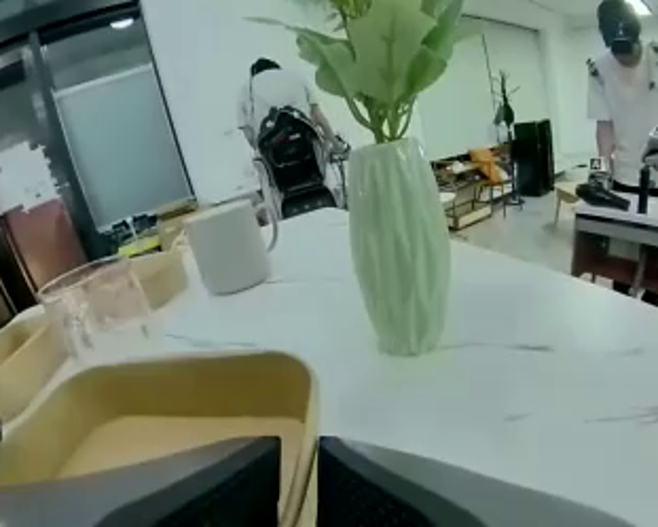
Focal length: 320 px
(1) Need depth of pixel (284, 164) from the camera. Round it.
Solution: about 1.6 m
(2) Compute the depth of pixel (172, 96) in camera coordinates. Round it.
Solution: about 2.2 m
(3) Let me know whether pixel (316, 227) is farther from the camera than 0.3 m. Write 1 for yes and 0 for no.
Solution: 1
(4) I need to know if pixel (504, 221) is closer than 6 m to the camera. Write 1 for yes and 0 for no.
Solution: 1
